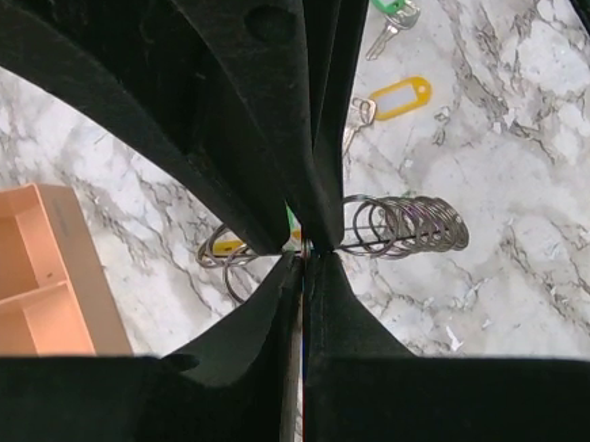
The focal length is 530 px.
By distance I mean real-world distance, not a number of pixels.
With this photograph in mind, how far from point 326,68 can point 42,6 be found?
0.198 ft

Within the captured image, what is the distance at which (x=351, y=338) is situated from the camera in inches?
3.36

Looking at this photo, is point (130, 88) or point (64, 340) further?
point (64, 340)

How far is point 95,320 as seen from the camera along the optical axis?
422 millimetres

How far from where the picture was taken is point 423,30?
1.257 feet

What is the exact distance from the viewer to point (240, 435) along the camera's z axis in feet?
0.176

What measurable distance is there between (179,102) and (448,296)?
30.7cm

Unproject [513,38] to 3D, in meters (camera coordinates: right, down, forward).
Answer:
(0.157, -0.131, 0.364)

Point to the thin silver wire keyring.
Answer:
(404, 224)

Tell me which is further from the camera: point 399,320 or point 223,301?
point 223,301

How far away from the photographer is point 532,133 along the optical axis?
0.360 meters

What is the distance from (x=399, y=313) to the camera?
0.384 meters

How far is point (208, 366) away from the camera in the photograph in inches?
2.90

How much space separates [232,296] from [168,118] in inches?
12.68

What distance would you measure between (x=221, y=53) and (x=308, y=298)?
2.00 inches

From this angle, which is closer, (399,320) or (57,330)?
(399,320)

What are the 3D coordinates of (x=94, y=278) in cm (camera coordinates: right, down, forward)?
(-16.0, 4.6, 44.1)

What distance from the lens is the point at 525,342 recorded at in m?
0.359
